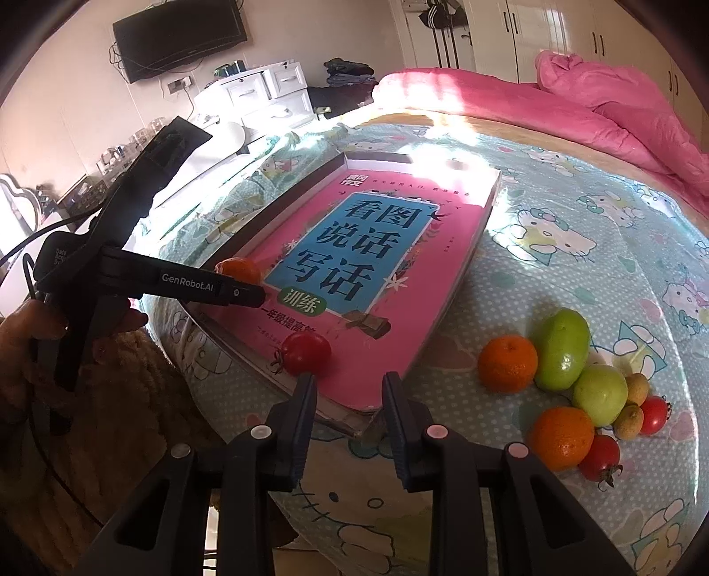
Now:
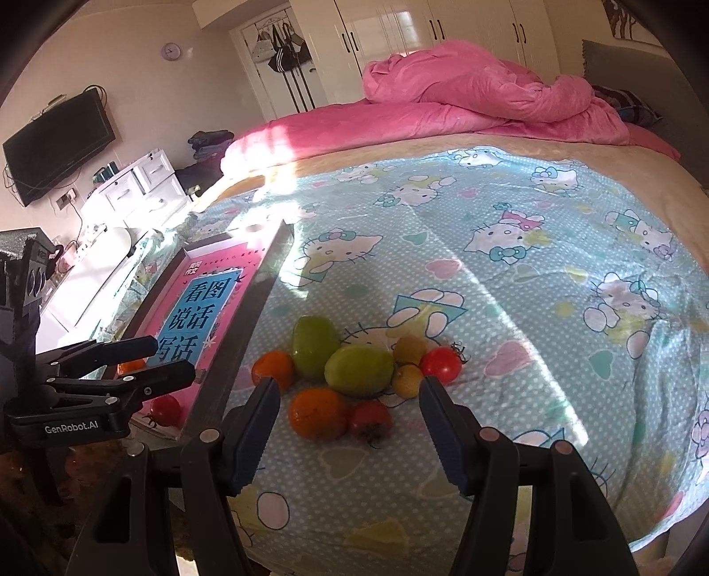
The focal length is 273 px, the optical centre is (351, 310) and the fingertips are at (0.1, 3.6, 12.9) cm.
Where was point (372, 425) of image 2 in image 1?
[611, 465]
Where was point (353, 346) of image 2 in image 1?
[608, 368]
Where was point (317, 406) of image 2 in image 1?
[584, 436]
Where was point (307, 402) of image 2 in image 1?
[577, 429]
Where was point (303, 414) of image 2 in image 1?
[571, 441]
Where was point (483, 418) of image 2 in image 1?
[662, 477]
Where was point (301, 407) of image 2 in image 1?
[571, 433]
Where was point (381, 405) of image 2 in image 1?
[615, 444]
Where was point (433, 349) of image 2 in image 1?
[652, 397]
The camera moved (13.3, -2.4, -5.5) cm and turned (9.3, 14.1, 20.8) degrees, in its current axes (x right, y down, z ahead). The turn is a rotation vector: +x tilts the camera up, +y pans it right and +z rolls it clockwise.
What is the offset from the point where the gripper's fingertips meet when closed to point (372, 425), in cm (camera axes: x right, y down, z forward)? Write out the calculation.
Same point in image 1: (611, 465)
Lens distortion: too large to triangulate
Depth by eye ≈ 15.7 cm
Right of the camera ≈ 1.3 cm
Down from the camera ≈ 7.1 cm
Offset = (right, down, depth) − fingertips = (1.3, 7.1, 15.7) − (0.1, 3.6, 12.9) = (1.2, 3.5, 2.8) cm
Between the fingers? no
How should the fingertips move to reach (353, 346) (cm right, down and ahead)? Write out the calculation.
Same point in image 1: (608, 368)
Lens distortion: too large to triangulate
Depth by eye ≈ 19.4 cm
Right of the camera = (x − centre x) × depth ÷ focal length = (353 − 351) × 19.4 ÷ 273 = 0.1 cm
Down from the camera = (y − centre y) × depth ÷ focal length = (346 − 310) × 19.4 ÷ 273 = 2.6 cm
Offset = (right, down, depth) − fingertips = (0.1, 2.6, 19.4) − (0.1, 3.6, 12.9) = (0.0, -1.0, 6.5) cm
Between the fingers? no
